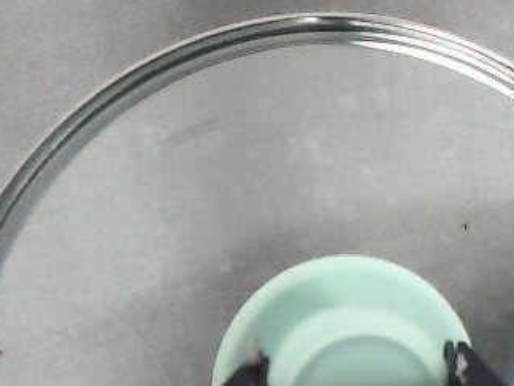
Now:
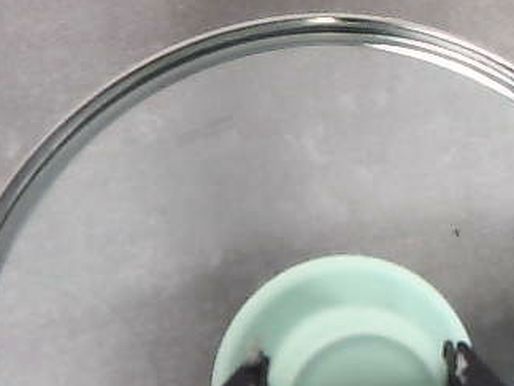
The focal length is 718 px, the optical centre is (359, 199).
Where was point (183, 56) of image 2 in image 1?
[168, 66]
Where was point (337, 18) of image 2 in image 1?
[327, 17]
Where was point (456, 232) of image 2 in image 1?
[465, 226]
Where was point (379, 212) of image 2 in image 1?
[386, 210]
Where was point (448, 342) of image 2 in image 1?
on the gripper
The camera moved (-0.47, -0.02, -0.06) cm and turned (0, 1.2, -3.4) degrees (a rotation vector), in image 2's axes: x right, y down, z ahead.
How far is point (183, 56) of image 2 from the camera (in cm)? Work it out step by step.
Match in image 1: (168, 66)
Lens distortion: small
Without the rotation = (168, 66) rotated by (0, -1.2, 3.4) degrees = (160, 54)
Disparity in x = 160 - 183 = -23 px
Pixels from centre = 160 - 359 = -199 px
Depth = (focal length * move right - pixels from centre * move ahead) / disparity = (718 * (-0.47) - (-199) * (-0.06)) / (-23) = (-337.46 - 11.94) / (-23) = -349.4 / (-23) = 15.2 cm
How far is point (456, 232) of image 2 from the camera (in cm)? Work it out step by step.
Match in image 1: (465, 226)
Lens distortion: small
Without the rotation = (465, 226) rotated by (0, -1.2, 3.4) degrees = (448, 232)
Disparity in x = 448 - 456 = -8 px, too small to triangulate
Depth ~ 36.9 cm
